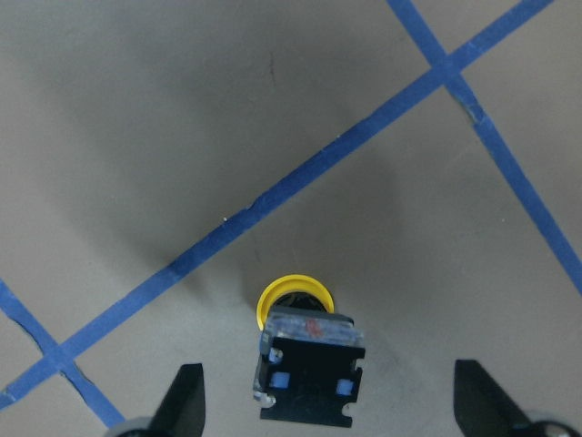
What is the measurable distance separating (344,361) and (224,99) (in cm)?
13.3

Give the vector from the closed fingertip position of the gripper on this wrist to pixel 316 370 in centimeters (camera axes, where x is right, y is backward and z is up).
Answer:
(-0.5, 2.6, 1.0)

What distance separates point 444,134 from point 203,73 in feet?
0.404

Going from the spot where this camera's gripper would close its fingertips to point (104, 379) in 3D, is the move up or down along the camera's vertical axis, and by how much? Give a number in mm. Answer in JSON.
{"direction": "down", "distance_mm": 23}

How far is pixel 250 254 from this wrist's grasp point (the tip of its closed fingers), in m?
0.074

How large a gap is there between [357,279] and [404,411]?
79 millimetres

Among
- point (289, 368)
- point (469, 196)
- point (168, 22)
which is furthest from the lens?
point (469, 196)

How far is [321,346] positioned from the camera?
0.133 metres

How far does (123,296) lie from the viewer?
20.9 centimetres

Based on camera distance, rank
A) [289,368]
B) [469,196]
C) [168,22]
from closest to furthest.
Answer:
[289,368] → [168,22] → [469,196]

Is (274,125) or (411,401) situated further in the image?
(411,401)

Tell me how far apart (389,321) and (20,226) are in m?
0.190

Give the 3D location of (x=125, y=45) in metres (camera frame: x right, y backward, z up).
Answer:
(-0.079, -0.196, 0.080)

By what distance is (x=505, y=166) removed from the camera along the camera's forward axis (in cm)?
21.8

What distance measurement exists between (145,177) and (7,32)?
0.292 feet

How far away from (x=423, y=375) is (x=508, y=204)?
102mm

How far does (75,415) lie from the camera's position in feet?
0.701

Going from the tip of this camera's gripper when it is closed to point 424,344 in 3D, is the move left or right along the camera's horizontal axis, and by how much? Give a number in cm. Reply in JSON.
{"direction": "right", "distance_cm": 5.7}

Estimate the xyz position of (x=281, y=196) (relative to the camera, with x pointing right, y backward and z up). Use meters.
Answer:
(-0.007, -0.210, 0.011)

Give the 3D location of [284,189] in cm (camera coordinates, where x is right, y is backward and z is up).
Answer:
(-0.5, -20.9, 1.4)

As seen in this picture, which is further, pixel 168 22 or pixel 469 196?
pixel 469 196

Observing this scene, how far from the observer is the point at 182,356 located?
0.705ft

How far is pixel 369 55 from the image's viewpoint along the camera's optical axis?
20.6 cm

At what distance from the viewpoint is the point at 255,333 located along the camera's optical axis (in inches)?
8.53

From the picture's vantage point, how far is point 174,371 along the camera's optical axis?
215 mm

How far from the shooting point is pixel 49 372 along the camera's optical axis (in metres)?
0.210

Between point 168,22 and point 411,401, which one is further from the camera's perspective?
point 411,401
